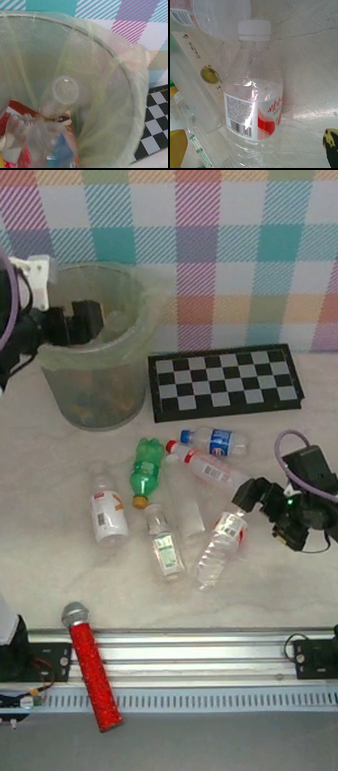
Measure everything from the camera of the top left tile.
Lateral shift needed to align the end effector with the bin at (138, 95)? Tell me briefly. Just about 5.2 centimeters right.
Suppose you drive the end effector forward by 6 centimeters. Would you still come up short of the bin at (138, 95)? Yes.
